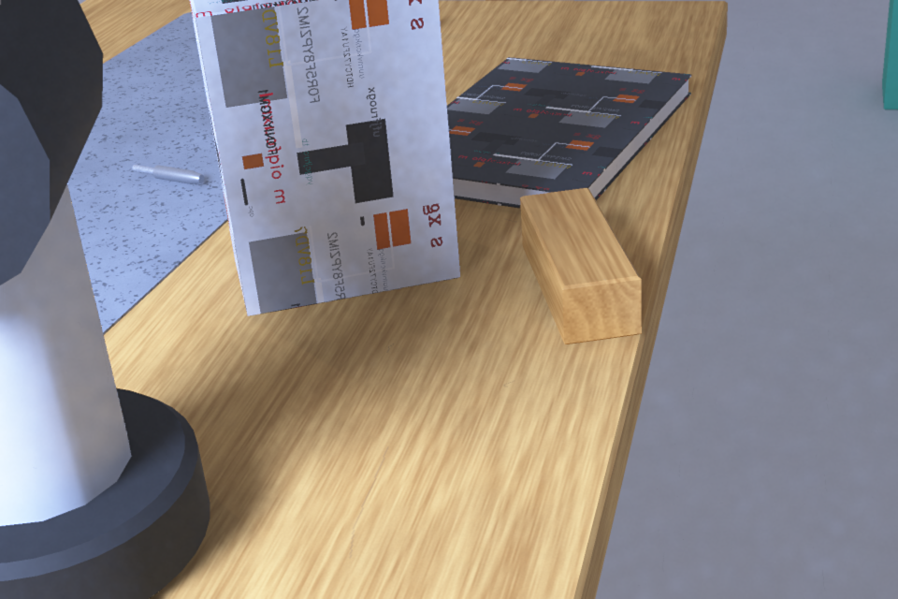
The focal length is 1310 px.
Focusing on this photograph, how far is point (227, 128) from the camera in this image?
573mm

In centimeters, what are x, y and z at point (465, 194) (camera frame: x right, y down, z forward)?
(0.9, -5.8, 71.5)

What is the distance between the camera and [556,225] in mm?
613

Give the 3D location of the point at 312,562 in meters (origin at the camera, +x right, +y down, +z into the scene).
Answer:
(-0.048, 0.093, 0.462)

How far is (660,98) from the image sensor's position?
0.788m

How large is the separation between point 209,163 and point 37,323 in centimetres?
38.6

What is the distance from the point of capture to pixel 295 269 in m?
0.613

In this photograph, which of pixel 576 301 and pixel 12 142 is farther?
pixel 576 301

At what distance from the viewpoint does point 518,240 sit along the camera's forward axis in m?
0.668

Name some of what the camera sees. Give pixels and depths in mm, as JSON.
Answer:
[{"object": "plug", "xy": [171, 174], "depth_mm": 758}, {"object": "block", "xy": [581, 267], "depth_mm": 575}]

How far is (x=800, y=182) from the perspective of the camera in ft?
8.318

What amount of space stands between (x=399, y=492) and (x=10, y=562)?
0.143m

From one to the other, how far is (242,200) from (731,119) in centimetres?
237.9

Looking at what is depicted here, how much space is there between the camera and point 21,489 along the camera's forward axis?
0.430 m

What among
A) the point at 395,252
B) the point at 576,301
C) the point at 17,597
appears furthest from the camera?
the point at 395,252

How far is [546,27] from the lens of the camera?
38.00 inches

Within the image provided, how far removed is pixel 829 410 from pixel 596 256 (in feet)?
4.544

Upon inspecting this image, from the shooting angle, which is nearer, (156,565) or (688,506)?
(156,565)
